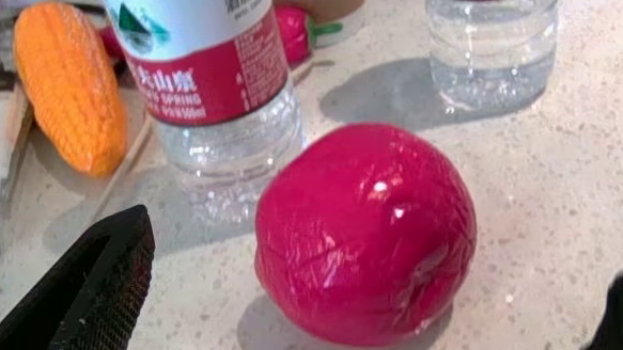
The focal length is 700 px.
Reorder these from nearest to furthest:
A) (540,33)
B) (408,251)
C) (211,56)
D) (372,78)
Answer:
(408,251), (211,56), (540,33), (372,78)

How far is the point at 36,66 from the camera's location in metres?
0.396

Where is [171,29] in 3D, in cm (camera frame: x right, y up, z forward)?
(-5.0, 5.1, 26.0)

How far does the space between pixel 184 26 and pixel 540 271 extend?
16.7cm

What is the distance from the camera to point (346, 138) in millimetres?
246

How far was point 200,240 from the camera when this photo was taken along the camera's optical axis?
0.327m

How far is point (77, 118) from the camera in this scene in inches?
14.45

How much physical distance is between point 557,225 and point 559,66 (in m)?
0.126

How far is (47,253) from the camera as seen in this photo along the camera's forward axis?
339 mm

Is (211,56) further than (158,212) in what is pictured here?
No

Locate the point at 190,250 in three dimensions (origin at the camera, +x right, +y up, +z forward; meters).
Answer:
(-0.056, -0.035, 0.322)

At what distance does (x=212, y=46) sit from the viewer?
0.874 ft

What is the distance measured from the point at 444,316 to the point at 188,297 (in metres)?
0.110

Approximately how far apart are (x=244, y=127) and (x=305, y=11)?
15.9 cm

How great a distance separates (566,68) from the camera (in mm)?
384

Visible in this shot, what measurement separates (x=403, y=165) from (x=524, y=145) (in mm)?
131

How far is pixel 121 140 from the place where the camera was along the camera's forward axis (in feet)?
1.211

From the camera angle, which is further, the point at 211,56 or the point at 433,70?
the point at 433,70

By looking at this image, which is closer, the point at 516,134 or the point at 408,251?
the point at 408,251

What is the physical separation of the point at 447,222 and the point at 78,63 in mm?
245

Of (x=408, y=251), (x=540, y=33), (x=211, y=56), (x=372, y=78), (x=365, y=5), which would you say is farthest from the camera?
(x=365, y=5)

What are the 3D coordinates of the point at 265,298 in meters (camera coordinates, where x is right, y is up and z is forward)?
(-0.020, -0.053, 0.292)

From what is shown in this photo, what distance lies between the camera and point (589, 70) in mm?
378
